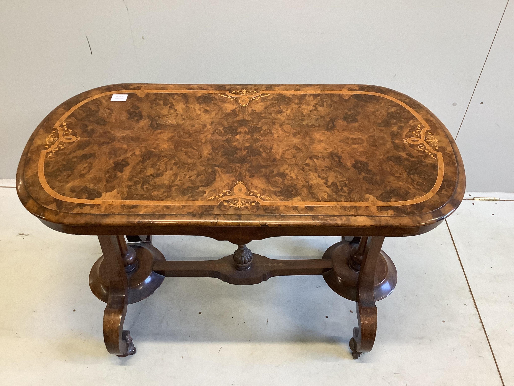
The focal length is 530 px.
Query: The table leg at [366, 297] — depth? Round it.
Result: I'd estimate 5 ft.
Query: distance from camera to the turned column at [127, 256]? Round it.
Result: The camera is 6 ft from the turned column at [127, 256].
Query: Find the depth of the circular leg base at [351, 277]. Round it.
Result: The depth is 6 ft.
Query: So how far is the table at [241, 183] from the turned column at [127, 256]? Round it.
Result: About 2 ft, straight-line.
